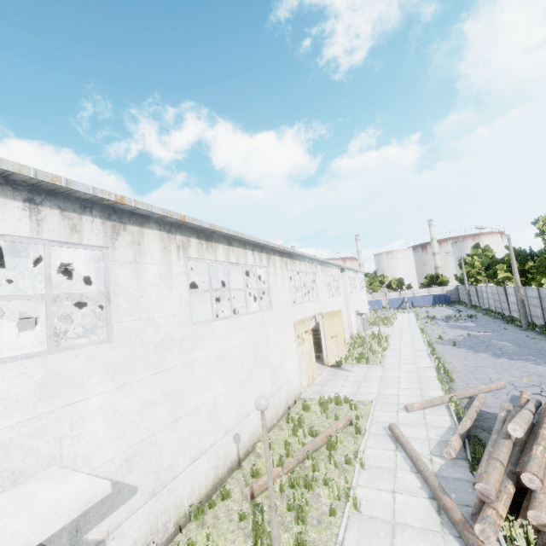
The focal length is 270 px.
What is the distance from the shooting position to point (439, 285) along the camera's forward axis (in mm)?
65500

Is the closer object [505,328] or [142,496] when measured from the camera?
[142,496]

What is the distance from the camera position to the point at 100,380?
5539 mm

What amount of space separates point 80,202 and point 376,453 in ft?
36.2

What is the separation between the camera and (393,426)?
995 centimetres

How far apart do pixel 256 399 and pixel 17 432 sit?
392 centimetres

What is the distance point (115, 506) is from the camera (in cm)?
547

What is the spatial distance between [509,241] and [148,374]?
1276 inches

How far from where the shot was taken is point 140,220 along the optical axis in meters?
6.97

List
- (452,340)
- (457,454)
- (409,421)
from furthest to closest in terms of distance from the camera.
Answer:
(452,340) → (409,421) → (457,454)

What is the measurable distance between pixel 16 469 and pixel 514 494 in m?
10.4

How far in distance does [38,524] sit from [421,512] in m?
7.64

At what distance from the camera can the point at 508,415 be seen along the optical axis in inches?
359

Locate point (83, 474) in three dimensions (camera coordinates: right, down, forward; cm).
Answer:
(-298, 317, 429)

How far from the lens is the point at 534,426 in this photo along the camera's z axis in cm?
847

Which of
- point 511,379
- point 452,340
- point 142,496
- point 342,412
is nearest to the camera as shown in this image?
point 142,496

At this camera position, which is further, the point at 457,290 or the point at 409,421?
the point at 457,290

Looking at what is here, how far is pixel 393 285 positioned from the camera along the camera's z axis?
220 ft

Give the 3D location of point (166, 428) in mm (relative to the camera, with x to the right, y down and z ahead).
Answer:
(-2647, 3881, 6805)

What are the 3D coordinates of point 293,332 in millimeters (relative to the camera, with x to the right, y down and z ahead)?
(1099, 3251, 14969)

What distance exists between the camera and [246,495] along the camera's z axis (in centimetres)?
750

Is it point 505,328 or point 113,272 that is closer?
point 113,272

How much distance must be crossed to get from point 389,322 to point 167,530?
3649 cm
